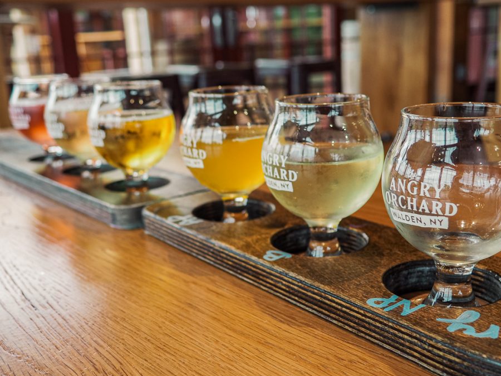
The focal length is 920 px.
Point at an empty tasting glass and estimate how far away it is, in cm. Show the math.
Position in the image: (460, 188)
Edges: (448, 304), (469, 102)
Size in pixels = sqrt((469 - 448)^2 + (304 - 102)^2) = 203 px
Real size ≈ 9.0 cm
Distance from the camera = focal length * real size / size in pixels = 920 * 9.0 / 203 = 40.8 cm
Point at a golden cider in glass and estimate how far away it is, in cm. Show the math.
Position in the image: (225, 158)
Edges: (181, 147), (260, 166)
Size in pixels = sqrt((260 - 181)^2 + (166 - 147)^2) = 81 px
Real size ≈ 4.9 cm
Distance from the camera = focal length * real size / size in pixels = 920 * 4.9 / 81 = 55.7 cm
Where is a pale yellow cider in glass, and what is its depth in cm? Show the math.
Position in the image: (330, 184)
Edges: (279, 201), (382, 162)
Size in pixels = sqrt((382 - 279)^2 + (201 - 162)^2) = 110 px
Real size ≈ 5.7 cm
Distance from the camera = focal length * real size / size in pixels = 920 * 5.7 / 110 = 47.7 cm
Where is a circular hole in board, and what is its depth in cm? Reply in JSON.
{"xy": [425, 278], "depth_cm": 47.6}
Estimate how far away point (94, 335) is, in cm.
45.2
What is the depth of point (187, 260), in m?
0.55
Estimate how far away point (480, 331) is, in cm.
39.5
